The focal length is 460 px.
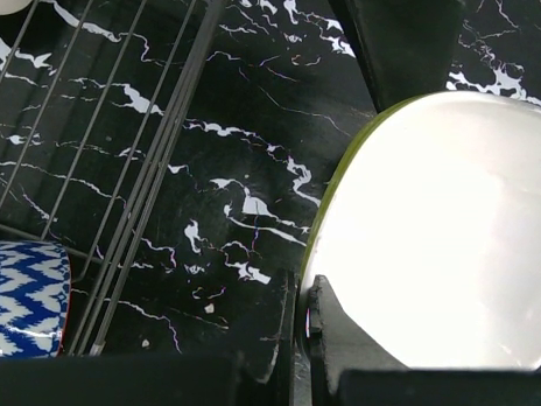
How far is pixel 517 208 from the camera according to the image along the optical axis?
15.0 cm

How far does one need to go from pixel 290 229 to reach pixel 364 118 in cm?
10.6

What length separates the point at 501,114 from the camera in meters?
0.120

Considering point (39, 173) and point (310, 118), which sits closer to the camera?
point (39, 173)

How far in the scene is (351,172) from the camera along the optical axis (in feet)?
0.382

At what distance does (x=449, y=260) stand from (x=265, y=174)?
0.201 metres

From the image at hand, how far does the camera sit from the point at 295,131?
0.349 m

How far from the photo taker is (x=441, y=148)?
13.8 centimetres

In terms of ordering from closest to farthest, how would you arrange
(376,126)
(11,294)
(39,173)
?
(376,126), (11,294), (39,173)

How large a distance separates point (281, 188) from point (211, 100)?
0.082 meters

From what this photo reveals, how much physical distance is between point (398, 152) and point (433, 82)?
0.054 metres

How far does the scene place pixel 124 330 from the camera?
31.7cm

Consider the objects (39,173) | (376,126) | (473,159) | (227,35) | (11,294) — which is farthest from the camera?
(227,35)

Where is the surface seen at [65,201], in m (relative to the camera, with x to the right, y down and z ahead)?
(-0.138, -0.001, 0.321)

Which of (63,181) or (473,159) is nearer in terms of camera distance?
(473,159)

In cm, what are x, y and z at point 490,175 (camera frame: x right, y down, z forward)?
(7.4, -0.9, 14.7)

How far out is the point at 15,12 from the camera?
331 millimetres

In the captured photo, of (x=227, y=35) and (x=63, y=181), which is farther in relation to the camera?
(x=227, y=35)

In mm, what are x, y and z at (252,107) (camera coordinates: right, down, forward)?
(-13, -71, 346)

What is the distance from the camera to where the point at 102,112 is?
1.087 feet

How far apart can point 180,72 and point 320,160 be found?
121mm

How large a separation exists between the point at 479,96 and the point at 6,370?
11.6 centimetres

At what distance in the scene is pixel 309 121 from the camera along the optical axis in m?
0.351
